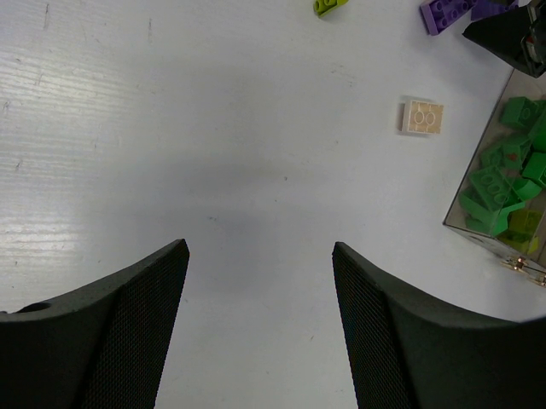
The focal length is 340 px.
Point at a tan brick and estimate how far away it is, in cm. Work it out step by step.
Pixel: (422, 118)
Edge pixels: (421, 133), (424, 101)
Apparent span = sqrt((424 - 421)**2 + (133 - 101)**2) = 32 px
Physical span ~ 3.2 cm
Distance = focal length * physical span / apparent span = 340 * 3.2 / 32 = 34.0 cm
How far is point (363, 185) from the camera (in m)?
0.346
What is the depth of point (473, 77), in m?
0.381
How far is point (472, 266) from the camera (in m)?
0.446
